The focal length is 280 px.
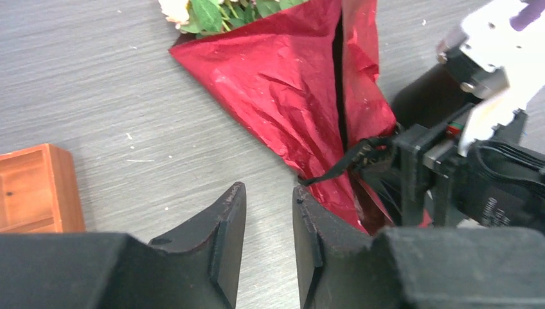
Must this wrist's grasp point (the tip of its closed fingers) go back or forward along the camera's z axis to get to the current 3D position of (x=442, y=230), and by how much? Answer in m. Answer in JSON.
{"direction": "back", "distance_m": 0.115}

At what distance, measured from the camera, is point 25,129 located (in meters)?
0.39

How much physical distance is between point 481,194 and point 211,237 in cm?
17.8

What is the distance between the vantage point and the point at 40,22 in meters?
0.43

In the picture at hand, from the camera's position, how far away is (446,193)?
0.586 feet

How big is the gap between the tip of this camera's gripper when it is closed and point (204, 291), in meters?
0.09

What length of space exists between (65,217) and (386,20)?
566mm

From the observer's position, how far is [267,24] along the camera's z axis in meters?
0.36

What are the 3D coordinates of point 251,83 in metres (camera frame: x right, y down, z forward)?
(-0.028, -0.098, 0.373)

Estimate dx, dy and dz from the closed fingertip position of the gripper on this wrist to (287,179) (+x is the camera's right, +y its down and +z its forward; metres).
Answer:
(0.025, 0.016, 0.253)

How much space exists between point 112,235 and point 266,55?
0.37m

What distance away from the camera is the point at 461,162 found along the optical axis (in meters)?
0.17

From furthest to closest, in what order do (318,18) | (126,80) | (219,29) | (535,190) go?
(126,80)
(219,29)
(318,18)
(535,190)

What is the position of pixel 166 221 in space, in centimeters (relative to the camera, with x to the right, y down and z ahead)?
(-14.3, 8.9, 37.6)

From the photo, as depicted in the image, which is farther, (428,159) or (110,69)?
(110,69)

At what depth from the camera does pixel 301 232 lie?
100mm

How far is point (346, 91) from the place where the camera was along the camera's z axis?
0.31 meters

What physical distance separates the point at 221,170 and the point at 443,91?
0.990ft

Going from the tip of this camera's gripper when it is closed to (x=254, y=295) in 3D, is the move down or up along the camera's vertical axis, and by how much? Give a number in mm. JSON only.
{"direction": "down", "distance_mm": 166}

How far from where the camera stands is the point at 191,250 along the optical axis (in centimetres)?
5.8

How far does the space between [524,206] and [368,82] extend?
224 mm

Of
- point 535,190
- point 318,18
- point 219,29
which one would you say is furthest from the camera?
point 219,29

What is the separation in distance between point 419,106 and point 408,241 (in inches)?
15.40

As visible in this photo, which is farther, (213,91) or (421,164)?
(213,91)

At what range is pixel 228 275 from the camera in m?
0.09

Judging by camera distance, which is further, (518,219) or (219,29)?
(219,29)

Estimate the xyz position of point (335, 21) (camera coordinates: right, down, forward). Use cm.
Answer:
(7.9, -16.8, 34.5)
